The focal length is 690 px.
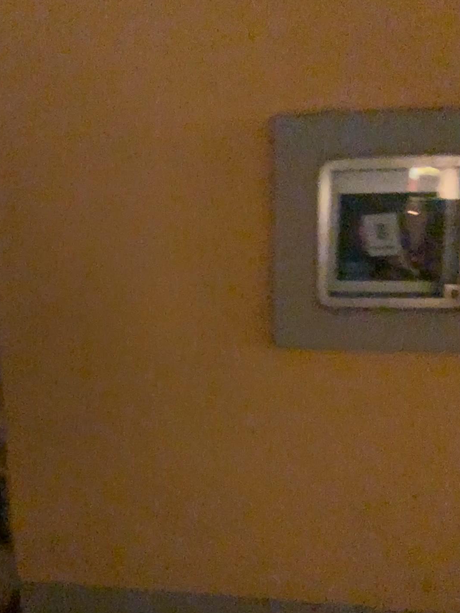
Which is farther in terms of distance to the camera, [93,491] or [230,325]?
[93,491]

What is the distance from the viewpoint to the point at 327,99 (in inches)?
81.2

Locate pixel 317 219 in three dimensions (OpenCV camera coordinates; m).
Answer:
(0.27, -0.27, 2.14)

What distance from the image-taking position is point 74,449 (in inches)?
92.4

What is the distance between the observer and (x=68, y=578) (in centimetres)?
243

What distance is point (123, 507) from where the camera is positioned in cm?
236

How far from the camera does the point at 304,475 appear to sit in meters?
2.27

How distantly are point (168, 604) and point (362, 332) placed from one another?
1.20 metres

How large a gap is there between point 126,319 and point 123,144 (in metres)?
0.56

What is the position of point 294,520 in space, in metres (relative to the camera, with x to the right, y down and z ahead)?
(0.22, 0.72, 2.31)

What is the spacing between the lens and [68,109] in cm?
214

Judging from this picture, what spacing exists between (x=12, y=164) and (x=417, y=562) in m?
1.86

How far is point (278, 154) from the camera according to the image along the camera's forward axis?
6.68 ft

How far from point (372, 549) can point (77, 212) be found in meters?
1.48

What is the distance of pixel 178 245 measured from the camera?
2180 millimetres

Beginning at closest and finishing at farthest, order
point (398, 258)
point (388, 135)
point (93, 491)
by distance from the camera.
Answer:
1. point (388, 135)
2. point (398, 258)
3. point (93, 491)

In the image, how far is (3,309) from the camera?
2.29 meters

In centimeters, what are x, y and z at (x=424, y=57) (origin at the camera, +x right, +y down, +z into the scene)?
(56, -72, 200)

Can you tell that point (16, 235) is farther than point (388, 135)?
Yes

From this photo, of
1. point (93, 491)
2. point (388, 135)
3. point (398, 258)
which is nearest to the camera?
point (388, 135)

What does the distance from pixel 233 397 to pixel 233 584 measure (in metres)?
0.69

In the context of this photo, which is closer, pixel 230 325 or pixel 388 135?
pixel 388 135

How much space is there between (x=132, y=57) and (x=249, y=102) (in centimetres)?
38
